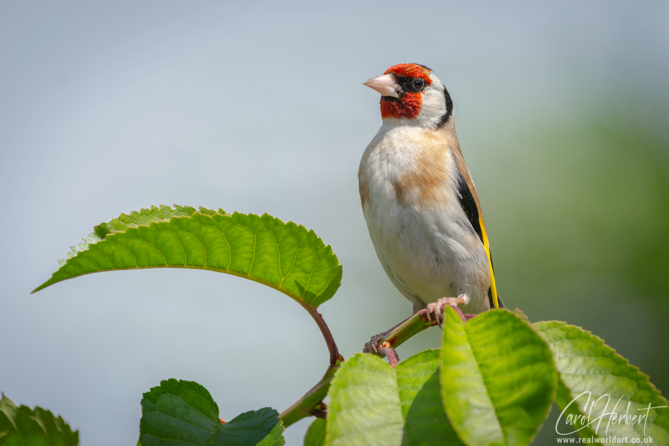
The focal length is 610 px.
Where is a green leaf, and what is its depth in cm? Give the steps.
Position in the image: (212, 249)
Endpoints: (73, 249), (338, 262)
Span in pixels = √((338 − 73)² + (262 − 249)²) = 265 px
Actual span ≈ 9.7 cm
Depth = focal length × actual span / span in pixels = 610 × 9.7 / 265 = 22.3 cm
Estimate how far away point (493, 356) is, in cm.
18.4
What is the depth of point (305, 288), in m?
0.234
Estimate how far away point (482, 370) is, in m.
0.184
